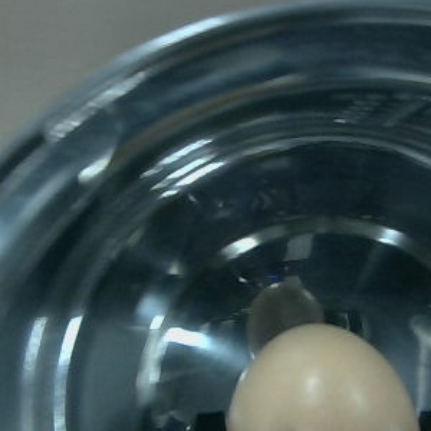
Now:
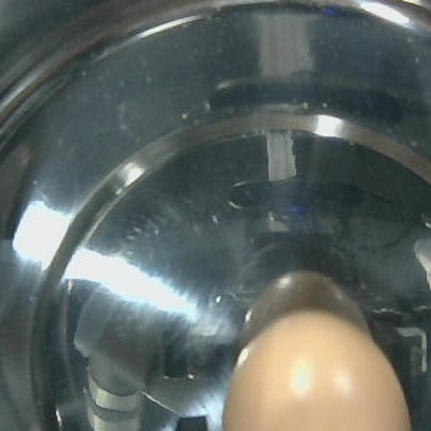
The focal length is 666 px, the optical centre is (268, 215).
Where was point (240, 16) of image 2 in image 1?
[354, 158]
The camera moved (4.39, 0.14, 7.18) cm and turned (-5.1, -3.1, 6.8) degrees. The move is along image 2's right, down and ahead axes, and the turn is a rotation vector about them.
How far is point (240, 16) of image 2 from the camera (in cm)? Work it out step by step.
In image 1: (354, 158)
Lens distortion: small
With the camera's turn undone = (354, 158) rotated by (5.1, 3.1, -6.8) degrees = (381, 85)
Parallax in x = 381 − 240 = 141 px
Pixels from centre = 381 − 268 = 113 px
Depth = (focal length × move right − pixels from centre × move ahead) ÷ parallax = (666 × 4.39 − 113 × 7.18) ÷ 141 = (2923.74 − 811.34) ÷ 141 = 2112.4 ÷ 141 = 15.0 cm
